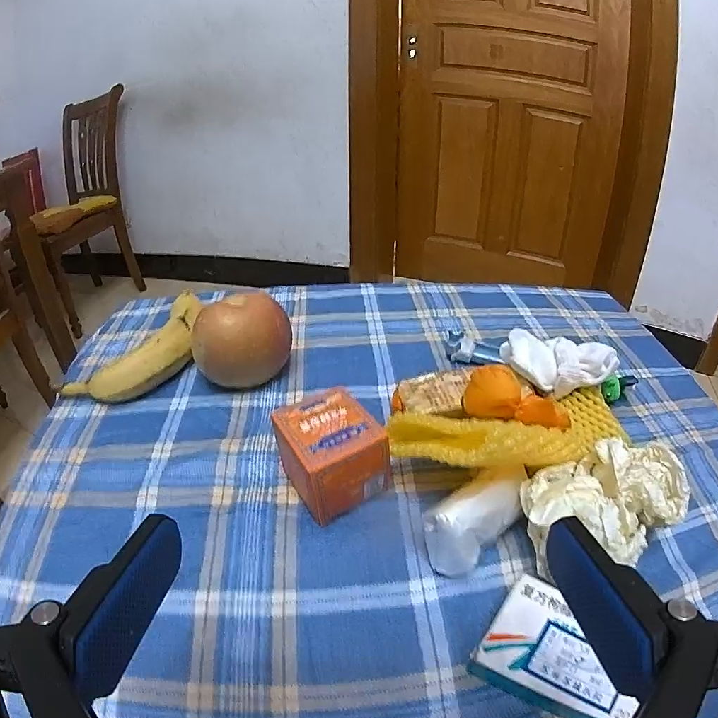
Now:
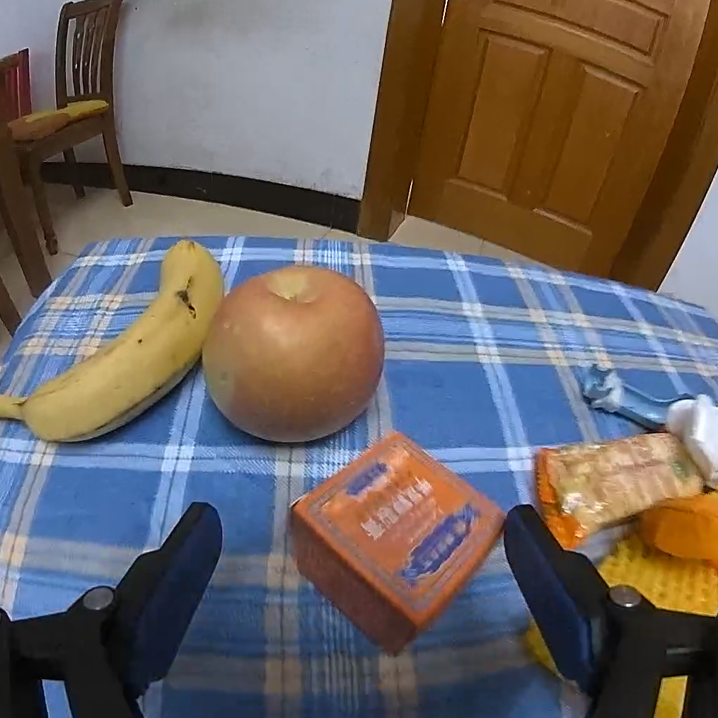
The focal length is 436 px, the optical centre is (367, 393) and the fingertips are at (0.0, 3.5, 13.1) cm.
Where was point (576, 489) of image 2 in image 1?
[415, 397]
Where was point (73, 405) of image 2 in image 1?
[120, 375]
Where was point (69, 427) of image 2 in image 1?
[117, 386]
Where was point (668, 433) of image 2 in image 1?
[502, 364]
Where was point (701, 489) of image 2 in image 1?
[532, 395]
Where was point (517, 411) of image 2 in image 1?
[391, 367]
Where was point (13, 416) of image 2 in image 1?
[80, 392]
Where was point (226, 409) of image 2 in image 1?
[203, 368]
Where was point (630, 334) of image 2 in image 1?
[507, 316]
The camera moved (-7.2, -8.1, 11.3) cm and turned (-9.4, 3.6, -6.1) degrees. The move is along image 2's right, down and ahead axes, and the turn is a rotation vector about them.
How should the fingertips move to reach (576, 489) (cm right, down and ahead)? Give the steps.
In image 1: (415, 397)
Lens distortion: too large to triangulate
Depth ~ 16.3 cm
Right of the camera ~ 8.7 cm
Down from the camera ~ 4.0 cm
Offset = (right, down, depth) - fingertips = (8.7, 4.0, 16.3) - (0.0, 3.5, 13.1) = (8.7, 0.5, 3.2) cm
Would closing now pinch that exact spot? no
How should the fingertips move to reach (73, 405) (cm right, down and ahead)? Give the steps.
In image 1: (120, 375)
Lens distortion: too large to triangulate
Depth ~ 14.4 cm
Right of the camera ~ -11.7 cm
Down from the camera ~ 0.5 cm
Offset = (right, down, depth) - fingertips = (-11.7, 0.5, 14.4) - (0.0, 3.5, 13.1) = (-11.7, -3.0, 1.3) cm
Would closing now pinch that exact spot? no
